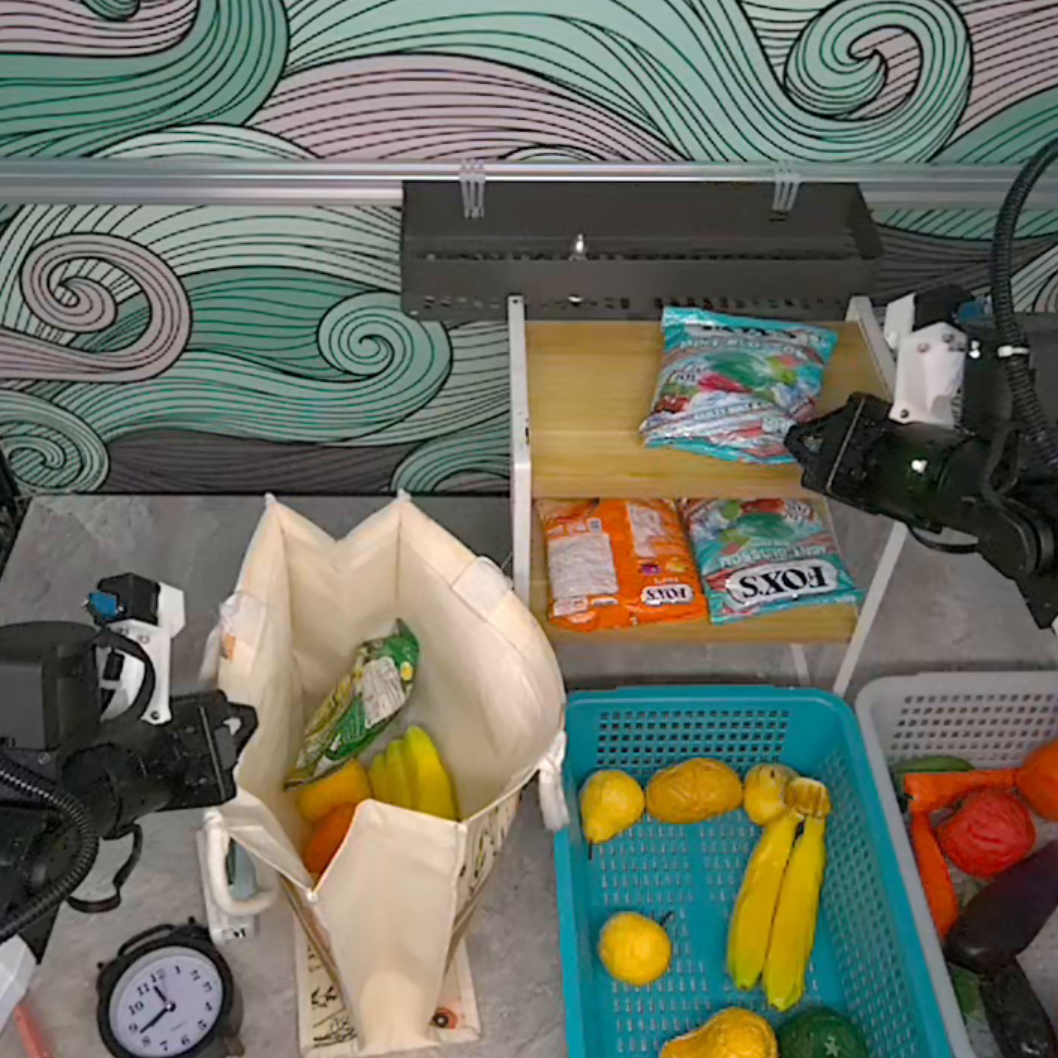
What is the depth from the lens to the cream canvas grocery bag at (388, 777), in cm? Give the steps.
Edge pixels: (388, 502), (388, 1052)
Real span ≈ 42.8 cm
Span in pixels = 1052 - 502 = 550 px
Focal length ≈ 1090 px
Distance = focal length × real span / span in pixels = 1090 × 42.8 / 550 = 84.8 cm
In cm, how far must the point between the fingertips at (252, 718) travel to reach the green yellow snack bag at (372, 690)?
19.3
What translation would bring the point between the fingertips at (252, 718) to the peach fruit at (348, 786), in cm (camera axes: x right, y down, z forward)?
4.6, 7.9, 18.0
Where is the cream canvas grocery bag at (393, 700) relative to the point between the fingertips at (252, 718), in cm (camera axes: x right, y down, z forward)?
8.3, 0.8, 19.6
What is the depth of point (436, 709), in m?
0.97
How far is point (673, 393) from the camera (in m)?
0.80
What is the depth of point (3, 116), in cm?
94.7
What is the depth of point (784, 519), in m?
0.96
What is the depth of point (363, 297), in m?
1.09
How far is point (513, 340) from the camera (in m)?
0.85
